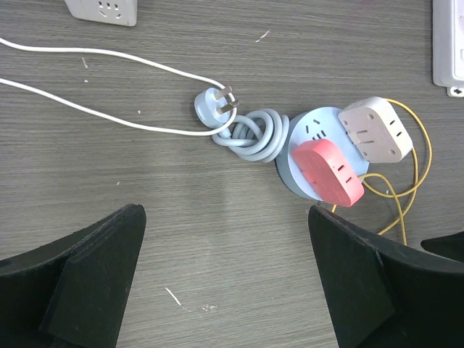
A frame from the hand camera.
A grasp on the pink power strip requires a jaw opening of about seven centimetres.
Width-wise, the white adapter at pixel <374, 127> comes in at five centimetres.
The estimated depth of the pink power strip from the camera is twenty-four centimetres.
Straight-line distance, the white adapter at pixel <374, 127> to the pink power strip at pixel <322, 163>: seven centimetres.
